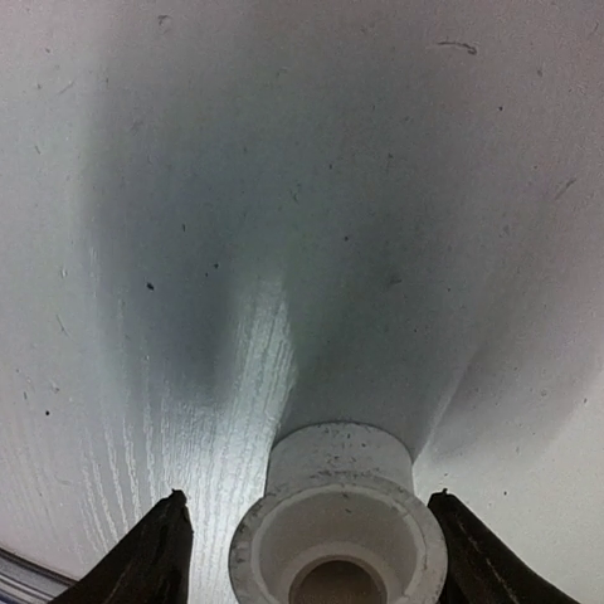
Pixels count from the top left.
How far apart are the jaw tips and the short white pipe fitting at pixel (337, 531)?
The distance separating the short white pipe fitting at pixel (337, 531) from the fingertips is 0.026 m.
